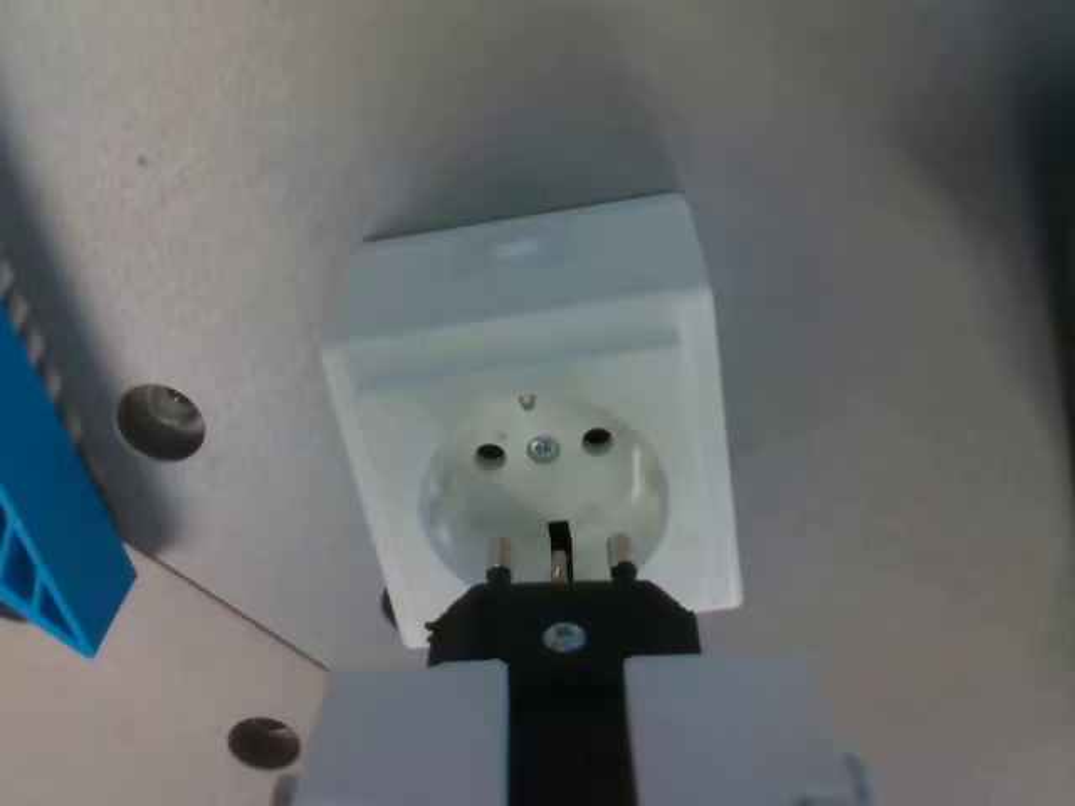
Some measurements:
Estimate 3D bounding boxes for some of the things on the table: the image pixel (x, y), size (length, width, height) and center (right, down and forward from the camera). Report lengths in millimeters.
white power socket: [509, 380], [58, 56, 49], [1, 1, 182] mm

